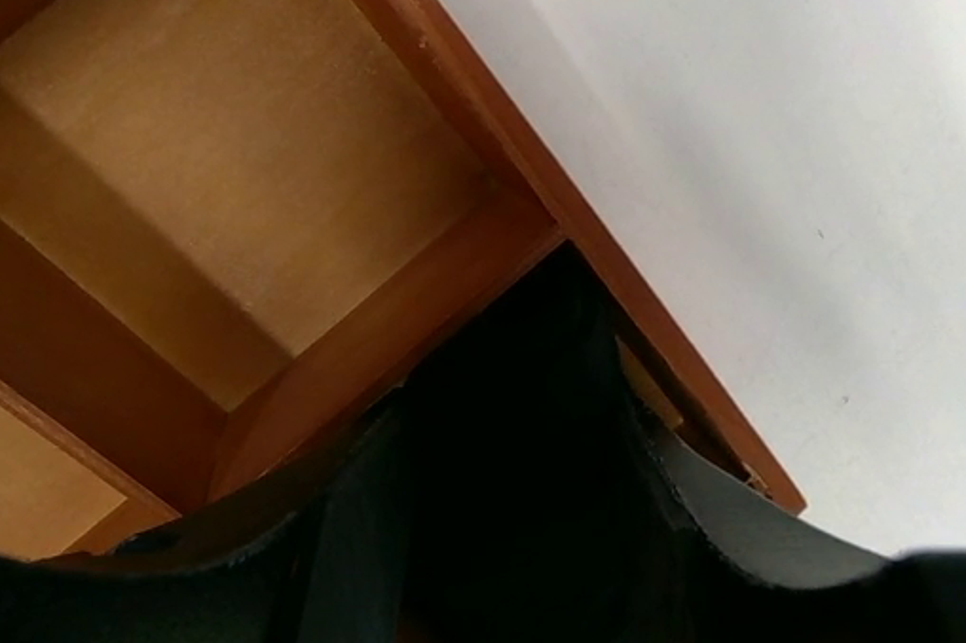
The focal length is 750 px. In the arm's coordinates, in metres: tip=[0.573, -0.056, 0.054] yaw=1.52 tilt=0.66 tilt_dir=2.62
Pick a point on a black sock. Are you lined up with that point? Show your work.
Black sock: at (519, 541)
Where the gripper would land, going straight down: (514, 405)
Offset right in the picture: about -0.002 m
Offset up in the picture: about -0.025 m
Picture right, in the arm's axes = (cos(yaw), sin(yaw)) = (cos(1.52), sin(1.52)) = (0.051, 0.999)
Picture up, in the arm's axes = (-sin(yaw), cos(yaw)) = (-0.999, 0.051)
Move = offset right * picture right + offset up * picture up = -0.002 * (0.051, 0.999) + (-0.025) * (-0.999, 0.051) = (0.025, -0.003) m
Goal = tip + move = (0.573, -0.056) + (0.025, -0.003) = (0.598, -0.059) m
Distance to move = sqrt(0.025^2 + (-0.003)^2) = 0.025 m
Lined up (within 0.02 m)? 0.025 >= 0.02, so no
